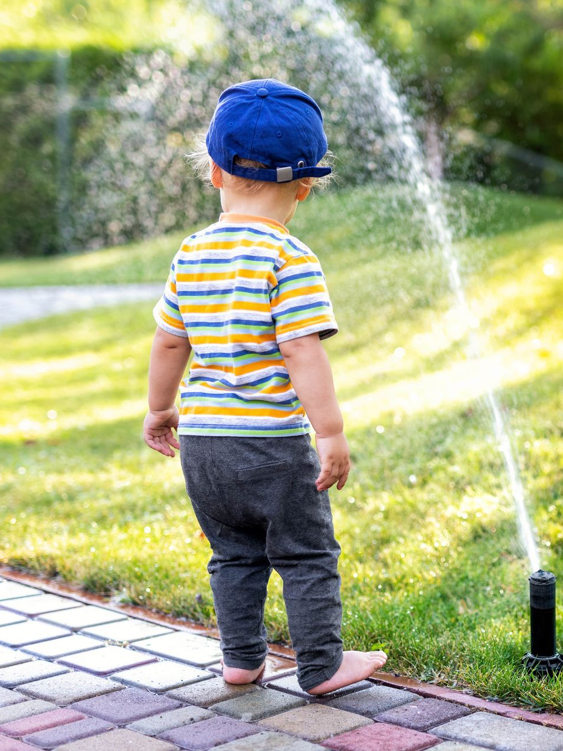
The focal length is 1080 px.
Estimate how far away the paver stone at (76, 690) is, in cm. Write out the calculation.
Edges: (16, 689), (123, 687)
Physical size ≈ 26.9 cm
Size in pixels = √((123 − 16)² + (689 − 687)²) = 107 px
Depth = focal length × physical size / size in pixels = 1080 × 26.9 / 107 = 271.5 cm
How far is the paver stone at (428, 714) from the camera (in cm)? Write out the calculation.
Edges: (374, 717), (470, 711)
Physical size ≈ 23.1 cm
Size in pixels = √((470 − 374)² + (717 − 711)²) = 96 px
Depth = focal length × physical size / size in pixels = 1080 × 23.1 / 96 = 259.9 cm
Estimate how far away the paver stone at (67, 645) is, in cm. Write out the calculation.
Edges: (21, 649), (103, 643)
Physical size ≈ 23.1 cm
Size in pixels = √((103 − 21)² + (649 − 643)²) = 82 px
Depth = focal length × physical size / size in pixels = 1080 × 23.1 / 82 = 304.2 cm
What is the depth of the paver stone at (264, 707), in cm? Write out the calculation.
Edges: (208, 708), (307, 702)
Physical size ≈ 24.1 cm
Size in pixels = √((307 − 208)² + (708 − 702)²) = 99 px
Depth = focal length × physical size / size in pixels = 1080 × 24.1 / 99 = 262.9 cm
